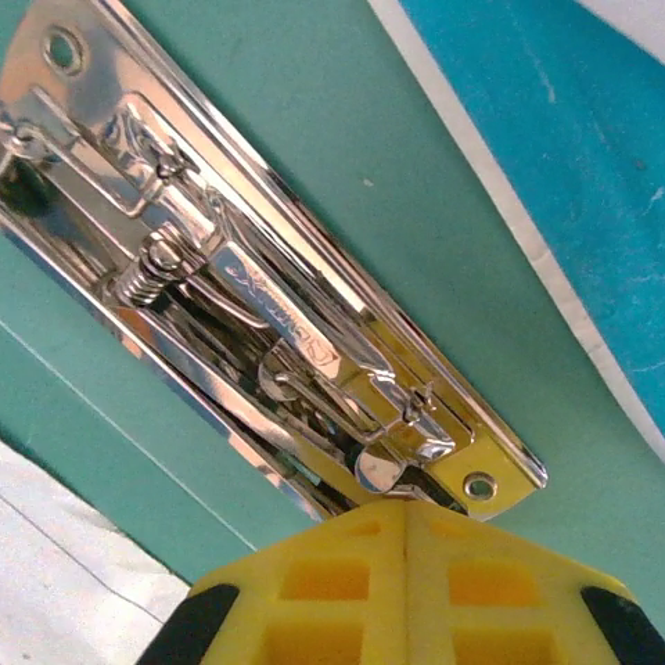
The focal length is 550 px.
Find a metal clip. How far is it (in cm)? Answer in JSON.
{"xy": [104, 165], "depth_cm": 7.3}
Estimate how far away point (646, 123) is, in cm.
6.3
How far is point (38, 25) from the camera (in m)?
0.07
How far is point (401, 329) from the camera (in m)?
0.08
